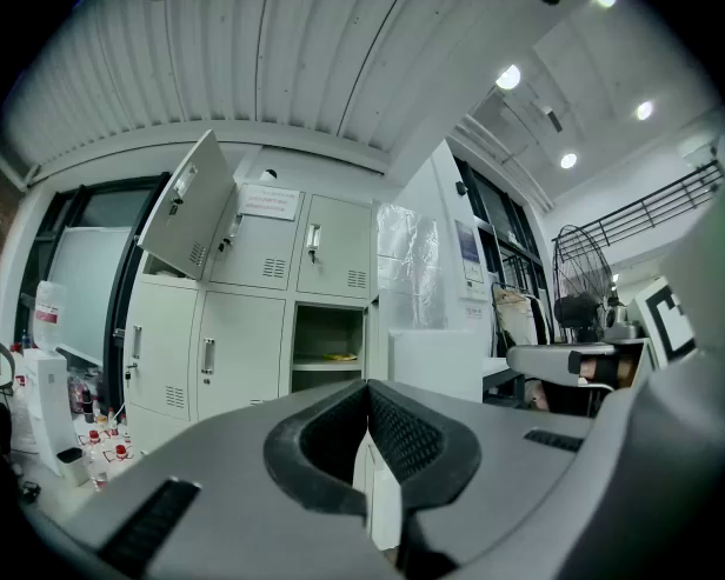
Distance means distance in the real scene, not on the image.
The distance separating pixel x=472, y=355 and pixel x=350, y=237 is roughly 74.3 cm.
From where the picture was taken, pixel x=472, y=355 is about 69.7 cm away.
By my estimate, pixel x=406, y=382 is 55.0 cm from the camera.
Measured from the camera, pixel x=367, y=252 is 70.1 cm away.
